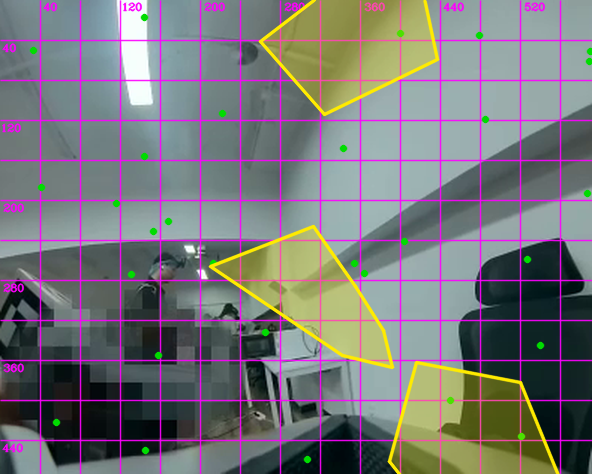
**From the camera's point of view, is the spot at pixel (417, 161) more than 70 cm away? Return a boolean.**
True

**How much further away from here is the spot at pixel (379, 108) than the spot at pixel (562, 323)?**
85.0 cm

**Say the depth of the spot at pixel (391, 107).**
105.4 cm

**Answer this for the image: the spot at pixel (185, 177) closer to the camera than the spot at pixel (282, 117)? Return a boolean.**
False

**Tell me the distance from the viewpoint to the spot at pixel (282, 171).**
314.4 cm

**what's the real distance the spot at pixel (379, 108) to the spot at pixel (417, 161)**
48.3 cm

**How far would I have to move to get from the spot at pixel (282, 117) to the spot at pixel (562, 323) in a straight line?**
265.1 cm

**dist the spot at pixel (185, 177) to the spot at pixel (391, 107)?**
249.1 cm

